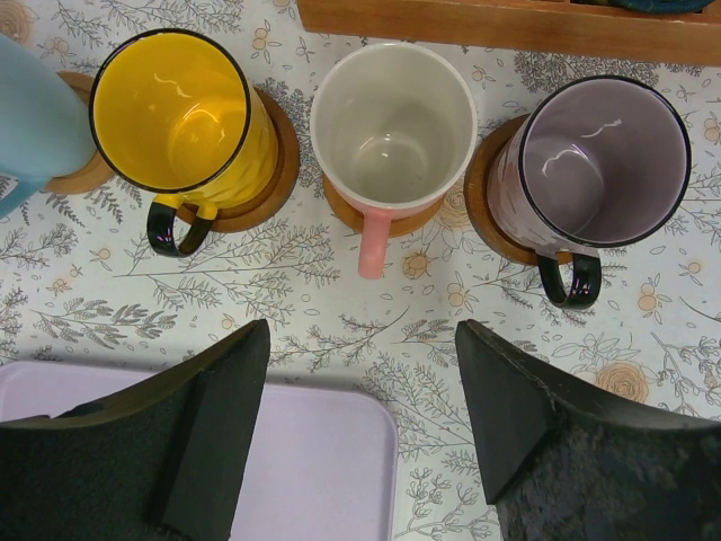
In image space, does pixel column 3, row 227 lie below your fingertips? no
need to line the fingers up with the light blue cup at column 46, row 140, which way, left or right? left
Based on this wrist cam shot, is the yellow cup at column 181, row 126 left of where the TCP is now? yes
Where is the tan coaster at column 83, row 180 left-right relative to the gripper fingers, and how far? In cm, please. 20.8 left
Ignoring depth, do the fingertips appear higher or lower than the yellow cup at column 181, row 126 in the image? lower
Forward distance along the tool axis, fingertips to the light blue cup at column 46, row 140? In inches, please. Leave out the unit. 6.1
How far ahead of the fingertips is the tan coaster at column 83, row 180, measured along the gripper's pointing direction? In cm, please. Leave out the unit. 17.9
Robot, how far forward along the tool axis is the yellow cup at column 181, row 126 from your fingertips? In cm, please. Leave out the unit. 19.3
